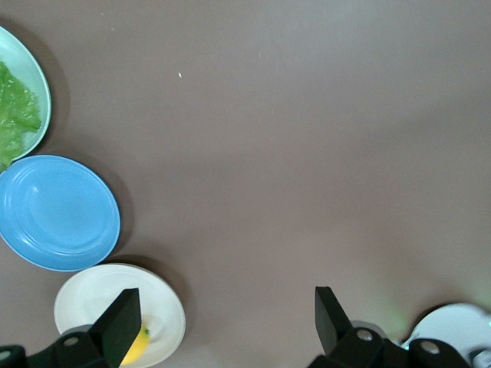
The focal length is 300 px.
**Tell me: right or left, which direction moves the gripper away from the lemon at (136,353)?
A: right
B: left**
A

**To reach the lettuce at (19,103), does the lemon at (136,353) need to go left or right, judging by the image?
A: left
B: right**
A

**Tell me whether the lettuce at (19,103) needs to go down or up in the image to reach the lemon at (136,353).
A: up
B: down**
B

